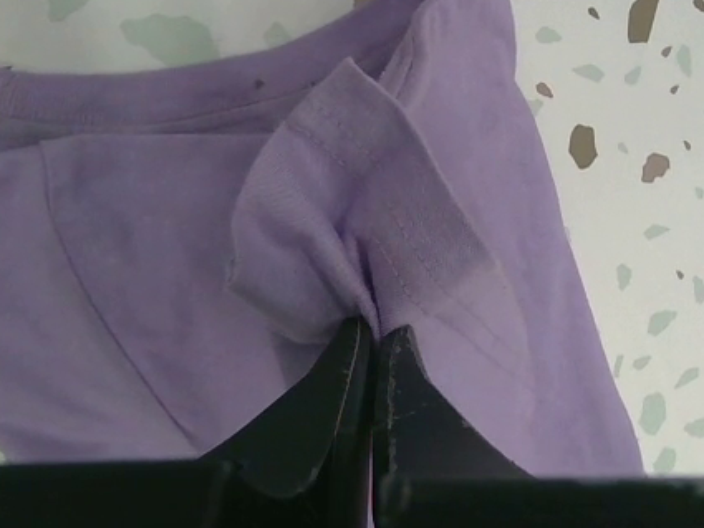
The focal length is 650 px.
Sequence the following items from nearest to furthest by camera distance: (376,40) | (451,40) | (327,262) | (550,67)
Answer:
(327,262) → (451,40) → (376,40) → (550,67)

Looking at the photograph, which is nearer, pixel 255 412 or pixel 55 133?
pixel 55 133

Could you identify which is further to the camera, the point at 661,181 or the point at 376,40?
the point at 661,181

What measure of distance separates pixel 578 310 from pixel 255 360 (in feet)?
0.45

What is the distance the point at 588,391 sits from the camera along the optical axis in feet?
0.90

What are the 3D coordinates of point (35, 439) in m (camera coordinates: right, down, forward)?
(-0.108, 0.060, 0.235)

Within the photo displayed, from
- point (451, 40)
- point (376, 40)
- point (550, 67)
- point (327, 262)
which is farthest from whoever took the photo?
point (550, 67)

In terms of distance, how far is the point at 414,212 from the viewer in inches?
6.43

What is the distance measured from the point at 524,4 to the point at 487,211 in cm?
9.3

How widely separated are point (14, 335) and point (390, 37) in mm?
170

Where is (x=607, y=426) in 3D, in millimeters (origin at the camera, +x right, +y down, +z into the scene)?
(113, 72, 279)

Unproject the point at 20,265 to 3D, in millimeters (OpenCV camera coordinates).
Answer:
(-111, 0, 227)

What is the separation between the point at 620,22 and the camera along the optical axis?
26.9cm

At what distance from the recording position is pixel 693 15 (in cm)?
27.6

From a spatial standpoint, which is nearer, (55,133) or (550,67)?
(55,133)

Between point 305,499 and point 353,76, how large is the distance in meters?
0.13

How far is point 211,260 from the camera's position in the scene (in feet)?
0.79

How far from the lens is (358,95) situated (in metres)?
0.16

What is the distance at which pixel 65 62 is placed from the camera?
0.23 m

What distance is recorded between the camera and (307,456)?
7.8cm

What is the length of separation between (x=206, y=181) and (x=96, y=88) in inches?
1.88

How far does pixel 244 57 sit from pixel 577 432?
20.5 centimetres

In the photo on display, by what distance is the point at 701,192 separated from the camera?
0.29 metres
